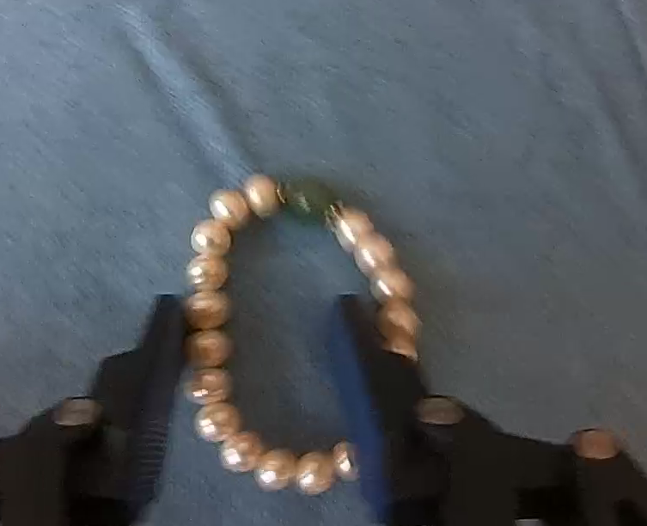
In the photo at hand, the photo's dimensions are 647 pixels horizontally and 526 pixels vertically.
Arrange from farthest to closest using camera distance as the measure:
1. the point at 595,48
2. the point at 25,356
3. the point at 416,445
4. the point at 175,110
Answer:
1. the point at 595,48
2. the point at 175,110
3. the point at 25,356
4. the point at 416,445

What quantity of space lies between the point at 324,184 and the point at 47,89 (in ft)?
0.29

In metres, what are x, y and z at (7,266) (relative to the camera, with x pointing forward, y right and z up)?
(0.123, -0.084, -0.004)

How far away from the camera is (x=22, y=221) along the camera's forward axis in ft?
0.42

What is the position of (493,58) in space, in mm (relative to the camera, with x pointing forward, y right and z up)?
(158, 57, 65)

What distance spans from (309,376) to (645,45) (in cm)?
17.7

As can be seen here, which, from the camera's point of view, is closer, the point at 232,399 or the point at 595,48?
the point at 232,399

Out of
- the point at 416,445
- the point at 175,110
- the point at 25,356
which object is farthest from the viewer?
the point at 175,110

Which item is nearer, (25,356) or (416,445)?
(416,445)

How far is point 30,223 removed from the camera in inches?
5.00

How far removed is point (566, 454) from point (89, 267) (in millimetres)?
115

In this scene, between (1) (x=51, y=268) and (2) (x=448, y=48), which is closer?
(1) (x=51, y=268)

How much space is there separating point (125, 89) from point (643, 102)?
0.584 ft

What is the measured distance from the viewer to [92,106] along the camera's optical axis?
13.8 cm

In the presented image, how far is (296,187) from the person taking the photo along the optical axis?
0.13 metres

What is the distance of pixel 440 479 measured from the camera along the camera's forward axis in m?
0.07

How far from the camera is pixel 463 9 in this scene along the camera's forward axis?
162 millimetres

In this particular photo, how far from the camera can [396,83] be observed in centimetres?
15.1

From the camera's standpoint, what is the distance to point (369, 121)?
0.480ft

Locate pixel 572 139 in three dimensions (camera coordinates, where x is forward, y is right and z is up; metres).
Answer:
(0.153, 0.081, 0.036)

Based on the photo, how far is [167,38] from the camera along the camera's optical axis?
0.480 ft

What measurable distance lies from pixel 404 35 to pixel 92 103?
3.91 inches

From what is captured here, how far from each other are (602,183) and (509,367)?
67 mm
